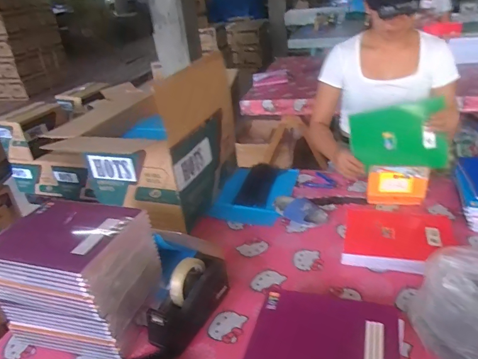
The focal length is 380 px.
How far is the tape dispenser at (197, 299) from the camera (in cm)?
80.4
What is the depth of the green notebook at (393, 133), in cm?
108.4
